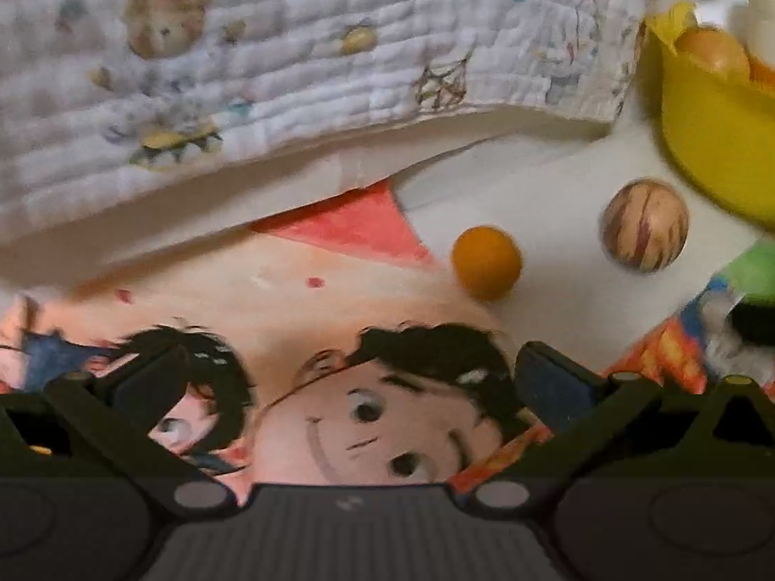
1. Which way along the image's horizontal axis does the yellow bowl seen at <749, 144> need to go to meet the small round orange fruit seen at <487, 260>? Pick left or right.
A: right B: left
B
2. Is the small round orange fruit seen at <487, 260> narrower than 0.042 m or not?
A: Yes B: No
A
